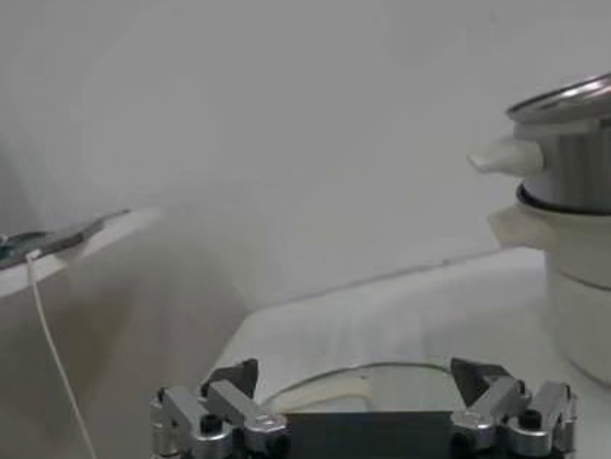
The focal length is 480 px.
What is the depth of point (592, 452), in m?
0.317
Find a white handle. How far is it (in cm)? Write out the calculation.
Location: (512, 157)
Edges: (482, 153), (543, 160)
Apparent size = √((543 − 482)² + (160 − 153)²) = 61 px
Real size ≈ 4.5 cm
Depth = focal length × real size / apparent size = 480 × 4.5 / 61 = 35.4 cm
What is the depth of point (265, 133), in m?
0.719
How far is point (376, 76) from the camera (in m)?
0.676
